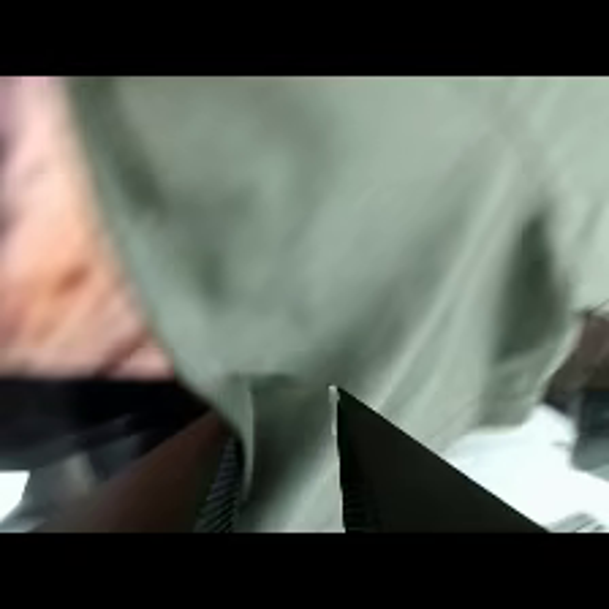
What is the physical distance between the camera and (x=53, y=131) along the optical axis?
12.8 centimetres

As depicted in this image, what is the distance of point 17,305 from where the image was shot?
0.469 ft
